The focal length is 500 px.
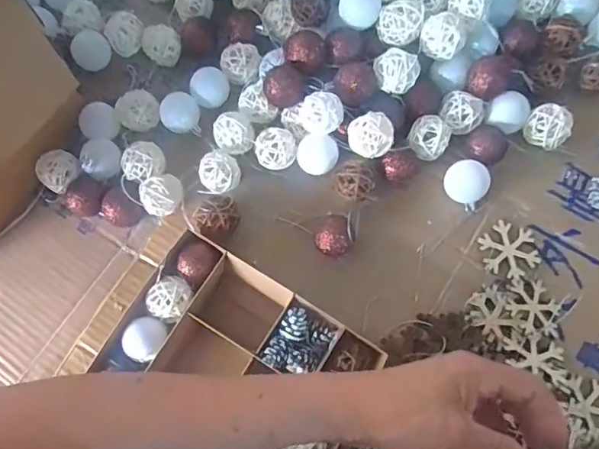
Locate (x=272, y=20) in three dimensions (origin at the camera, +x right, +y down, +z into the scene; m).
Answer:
(-0.028, -0.199, 0.498)

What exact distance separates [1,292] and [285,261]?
26.6 cm

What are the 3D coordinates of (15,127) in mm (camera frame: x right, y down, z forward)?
(-225, -76, 386)

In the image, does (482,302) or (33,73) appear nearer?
(33,73)

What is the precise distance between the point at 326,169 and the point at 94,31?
0.272 meters

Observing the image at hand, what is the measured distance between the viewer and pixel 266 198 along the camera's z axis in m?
0.477

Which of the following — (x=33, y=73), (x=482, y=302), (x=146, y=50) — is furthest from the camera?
(x=146, y=50)

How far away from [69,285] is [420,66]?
37.9cm

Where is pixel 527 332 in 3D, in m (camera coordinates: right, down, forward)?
(0.197, 0.094, 0.438)

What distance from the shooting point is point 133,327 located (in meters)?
0.410

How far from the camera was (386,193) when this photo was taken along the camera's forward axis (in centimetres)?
48.1

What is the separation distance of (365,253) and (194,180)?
17.3cm

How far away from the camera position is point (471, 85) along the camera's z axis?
0.470 m

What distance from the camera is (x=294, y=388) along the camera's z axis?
0.861 ft

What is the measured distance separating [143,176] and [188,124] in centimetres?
7.4

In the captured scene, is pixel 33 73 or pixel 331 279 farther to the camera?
pixel 331 279

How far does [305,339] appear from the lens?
1.353 feet

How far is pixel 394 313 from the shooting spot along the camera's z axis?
45.1 cm

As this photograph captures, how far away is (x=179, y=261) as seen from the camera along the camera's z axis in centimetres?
42.3

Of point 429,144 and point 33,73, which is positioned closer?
point 33,73

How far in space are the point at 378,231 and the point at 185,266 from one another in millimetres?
183

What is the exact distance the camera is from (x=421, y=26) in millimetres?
462

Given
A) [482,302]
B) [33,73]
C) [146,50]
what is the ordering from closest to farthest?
[33,73], [482,302], [146,50]
